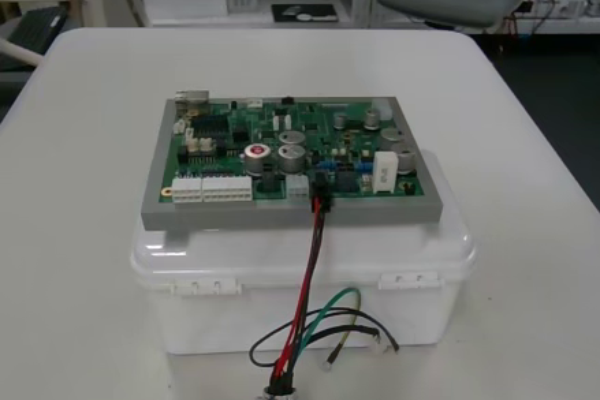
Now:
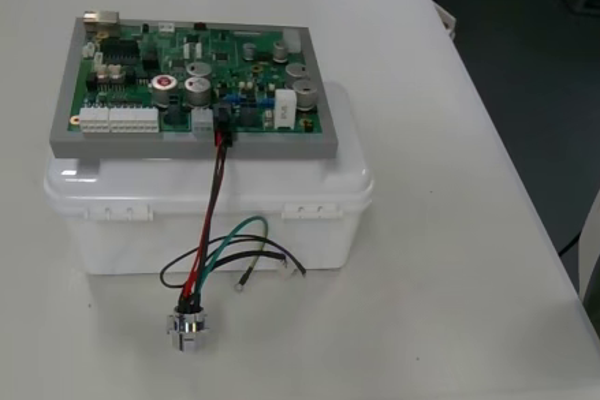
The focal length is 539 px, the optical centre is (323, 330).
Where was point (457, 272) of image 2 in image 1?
[566, 345]
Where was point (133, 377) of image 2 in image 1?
out of view
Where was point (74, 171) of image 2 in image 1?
[161, 245]
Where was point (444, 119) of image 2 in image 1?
[530, 186]
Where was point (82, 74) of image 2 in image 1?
[173, 148]
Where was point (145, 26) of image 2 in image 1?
[233, 103]
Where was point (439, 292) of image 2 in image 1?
[549, 368]
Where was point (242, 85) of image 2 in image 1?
[335, 152]
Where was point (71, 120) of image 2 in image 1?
[163, 192]
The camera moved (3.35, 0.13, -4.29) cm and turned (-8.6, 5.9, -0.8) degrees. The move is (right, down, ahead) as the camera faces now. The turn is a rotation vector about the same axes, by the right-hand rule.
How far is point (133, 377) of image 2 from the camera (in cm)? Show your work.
Same point in image 1: out of view, so can't triangulate
Depth by eye ≈ 42.2 cm
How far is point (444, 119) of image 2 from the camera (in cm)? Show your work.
Same point in image 1: (530, 186)
Lens distortion: small
Without the rotation = (530, 186) rotated by (8.6, -5.9, 0.8) degrees = (480, 104)
Shift in x = 480 - 444 = 36 px
Pixels from centre = 480 - 323 = 157 px
Depth = (focal length · move right - pixels from centre · move ahead) / shift = (539 · 3.35 - 157 · (-4.29)) / 36 = (1805.65 - (-673.53)) / 36 = 2479.18 / 36 = 68.9 cm
